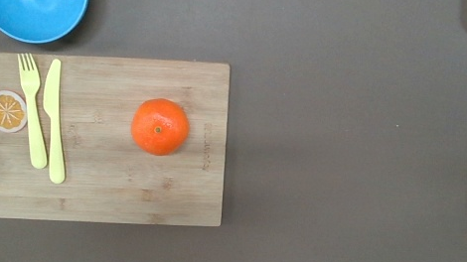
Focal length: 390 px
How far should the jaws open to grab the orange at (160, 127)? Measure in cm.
~7.1cm
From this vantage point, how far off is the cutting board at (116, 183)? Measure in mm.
~555mm
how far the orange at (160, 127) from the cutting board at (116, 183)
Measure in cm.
~12.9cm
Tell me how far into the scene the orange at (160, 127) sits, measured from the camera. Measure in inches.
~19.0in
